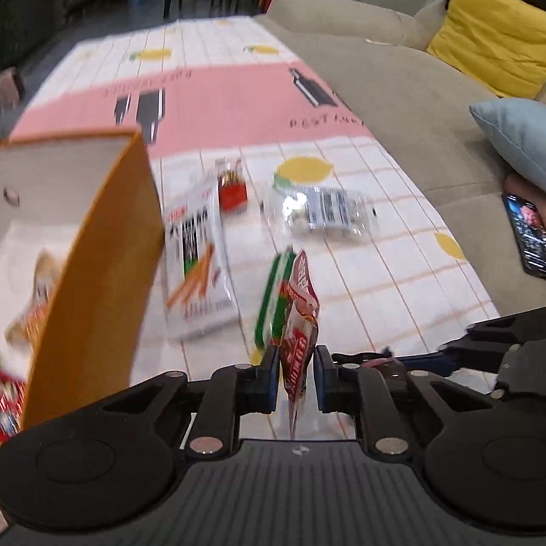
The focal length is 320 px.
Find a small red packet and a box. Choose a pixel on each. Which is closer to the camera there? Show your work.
Small red packet: pixel (232, 190), depth ≈ 27.4 cm
Box: pixel (95, 270), depth ≈ 14.4 cm
Compare the depths: 14.4 < 27.4
Answer: box
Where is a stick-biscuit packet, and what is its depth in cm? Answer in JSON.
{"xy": [197, 257], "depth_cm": 23.6}
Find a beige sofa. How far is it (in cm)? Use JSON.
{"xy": [404, 122], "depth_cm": 45.6}
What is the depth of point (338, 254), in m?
0.29
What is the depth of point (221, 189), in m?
0.27
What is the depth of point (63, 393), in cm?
11.3
